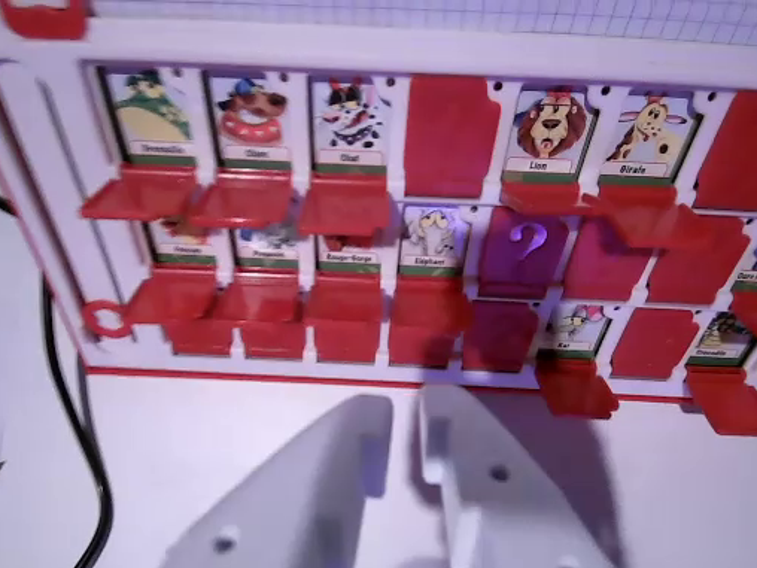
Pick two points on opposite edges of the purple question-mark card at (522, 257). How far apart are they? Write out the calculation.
Actual size ≈ 3.0 cm
Opposite edges: (479, 250), (560, 264)
Apparent size = √((560 − 479)² + (264 − 250)²) = 82 px
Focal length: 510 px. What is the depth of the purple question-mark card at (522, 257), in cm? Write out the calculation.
Distance = focal length × actual size ÷ apparent size = 510 × 3.0 ÷ 82 = 18.7 cm
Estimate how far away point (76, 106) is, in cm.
15.7
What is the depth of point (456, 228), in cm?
18.6
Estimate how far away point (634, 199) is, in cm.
16.9
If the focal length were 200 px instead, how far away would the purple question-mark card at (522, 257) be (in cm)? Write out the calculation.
Distance = focal length × actual size ÷ apparent size = 200 × 3.0 ÷ 82 = 7.3 cm
